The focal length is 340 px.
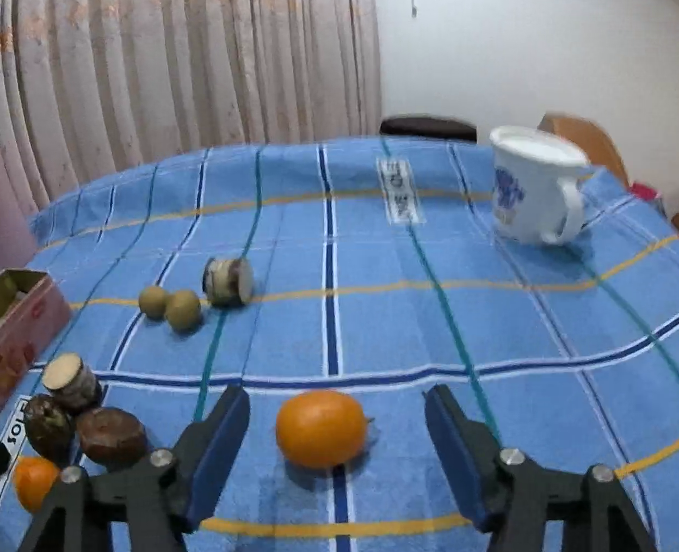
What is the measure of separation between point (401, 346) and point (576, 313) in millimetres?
144

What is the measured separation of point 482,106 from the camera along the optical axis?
2025 millimetres

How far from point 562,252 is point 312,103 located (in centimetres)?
186.4

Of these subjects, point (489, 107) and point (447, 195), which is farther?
point (489, 107)

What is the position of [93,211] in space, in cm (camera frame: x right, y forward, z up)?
(-36.1, 38.8, 10.5)

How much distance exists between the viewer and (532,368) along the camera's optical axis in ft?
0.550

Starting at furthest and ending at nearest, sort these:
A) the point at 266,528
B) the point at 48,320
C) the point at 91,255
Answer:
the point at 91,255, the point at 48,320, the point at 266,528

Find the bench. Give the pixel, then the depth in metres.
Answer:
(508, 326), 0.197 metres

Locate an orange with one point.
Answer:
(321, 436)

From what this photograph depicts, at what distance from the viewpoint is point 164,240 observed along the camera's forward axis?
1.078 ft

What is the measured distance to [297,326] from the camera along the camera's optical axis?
0.686 ft

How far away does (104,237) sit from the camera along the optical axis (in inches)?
14.09

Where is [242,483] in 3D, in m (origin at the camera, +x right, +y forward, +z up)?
(-0.044, 0.124, -0.092)

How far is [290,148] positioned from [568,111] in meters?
2.324

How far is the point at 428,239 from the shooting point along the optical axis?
296mm

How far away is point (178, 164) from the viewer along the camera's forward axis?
1.290ft

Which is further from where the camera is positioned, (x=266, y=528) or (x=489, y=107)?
(x=489, y=107)

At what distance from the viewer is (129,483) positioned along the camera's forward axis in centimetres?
5.6

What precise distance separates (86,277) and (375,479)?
1.120 feet
